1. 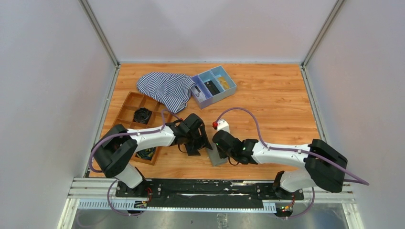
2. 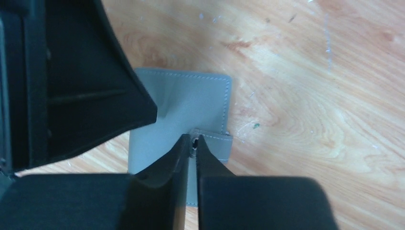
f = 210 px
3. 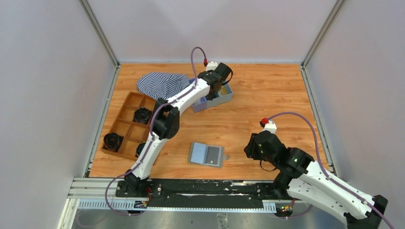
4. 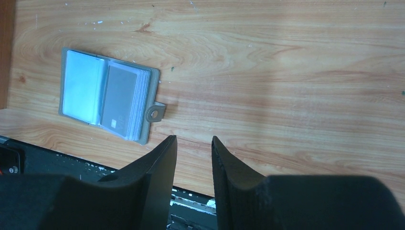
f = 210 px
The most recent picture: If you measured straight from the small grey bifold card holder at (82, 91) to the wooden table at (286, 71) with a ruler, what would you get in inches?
10.8 inches
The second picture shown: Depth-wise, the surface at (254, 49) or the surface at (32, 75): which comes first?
The surface at (32, 75)
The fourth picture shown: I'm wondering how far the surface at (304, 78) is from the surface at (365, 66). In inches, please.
2.1 inches
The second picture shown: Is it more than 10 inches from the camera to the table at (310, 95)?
No
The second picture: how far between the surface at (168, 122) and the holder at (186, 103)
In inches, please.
0.9 inches
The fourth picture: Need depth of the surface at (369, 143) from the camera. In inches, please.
7.8 inches
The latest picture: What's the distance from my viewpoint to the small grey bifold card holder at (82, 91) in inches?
11.7 inches
